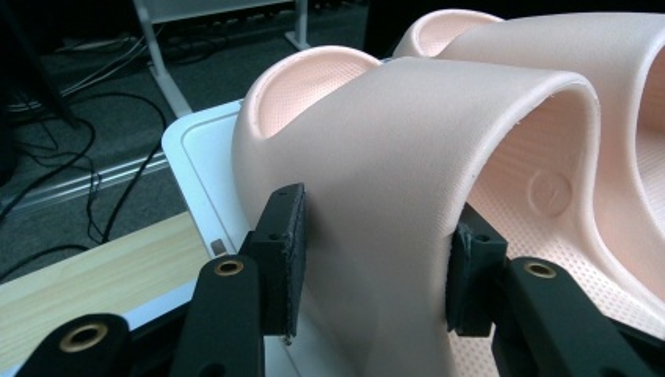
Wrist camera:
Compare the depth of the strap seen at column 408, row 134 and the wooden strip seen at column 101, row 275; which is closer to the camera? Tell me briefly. Closer: the strap
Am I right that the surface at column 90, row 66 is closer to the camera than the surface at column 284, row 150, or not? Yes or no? No.
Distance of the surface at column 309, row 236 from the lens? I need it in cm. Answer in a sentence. It's 9.7 centimeters away.
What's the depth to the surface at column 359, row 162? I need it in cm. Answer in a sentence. It's roughly 8.6 centimeters from the lens.
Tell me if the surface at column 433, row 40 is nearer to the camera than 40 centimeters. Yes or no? Yes.
